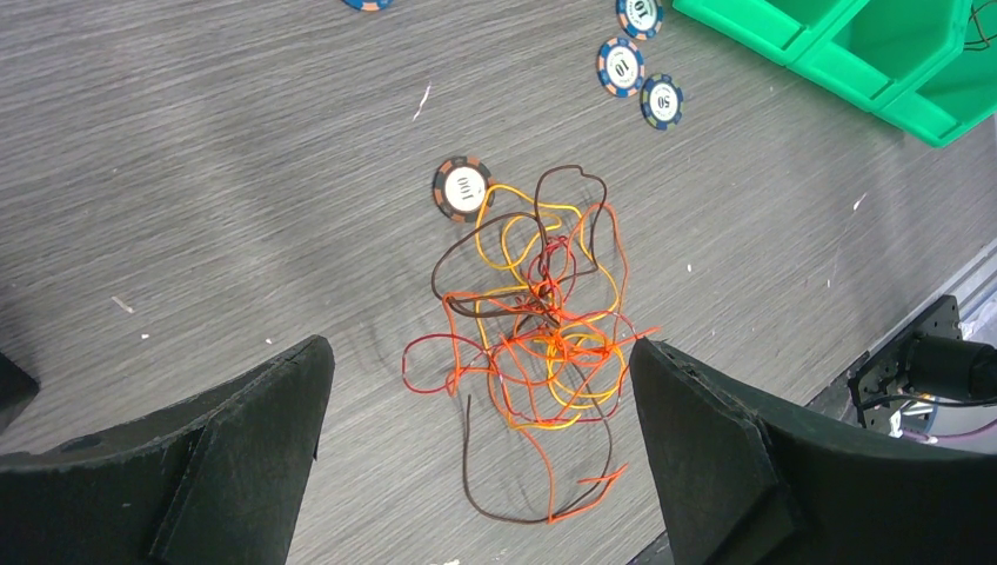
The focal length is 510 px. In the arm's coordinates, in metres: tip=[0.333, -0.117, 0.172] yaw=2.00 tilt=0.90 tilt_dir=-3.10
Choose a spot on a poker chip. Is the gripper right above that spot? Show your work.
Poker chip: at (621, 59)
Where the gripper would land: (372, 301)
Offset right in the picture ≈ 0.174 m
Offset up in the picture ≈ 0.164 m
Picture right, in the arm's axes = (cos(yaw), sin(yaw)) = (cos(2.00), sin(2.00)) = (-0.416, 0.909)
Picture up, in the arm's axes = (-sin(yaw), cos(yaw)) = (-0.909, -0.416)
Move = offset right · picture right + offset up · picture up = 0.174 · (-0.416, 0.909) + 0.164 · (-0.909, -0.416) = (-0.221, 0.090) m
Target = tip + move = (0.333, -0.117) + (-0.221, 0.090) = (0.112, -0.027) m
Length of the move = √((-0.221)² + 0.090²) = 0.239 m
Lined up (within 0.02 m)? 0.239 ≥ 0.02, so no
